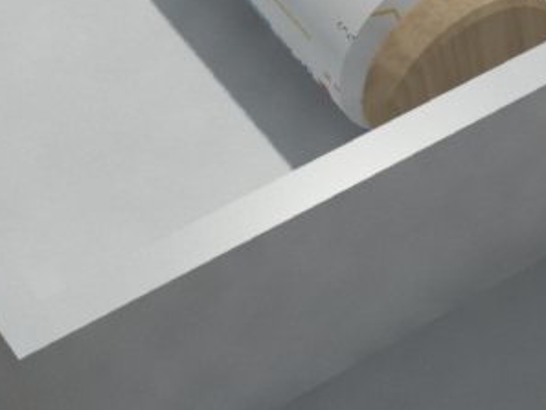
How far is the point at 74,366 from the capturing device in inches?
17.23

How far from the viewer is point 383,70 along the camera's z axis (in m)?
0.506

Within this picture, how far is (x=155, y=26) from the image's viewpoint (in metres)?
0.581

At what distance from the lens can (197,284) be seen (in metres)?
0.442

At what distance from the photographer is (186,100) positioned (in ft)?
1.848

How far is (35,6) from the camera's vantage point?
58.8 cm
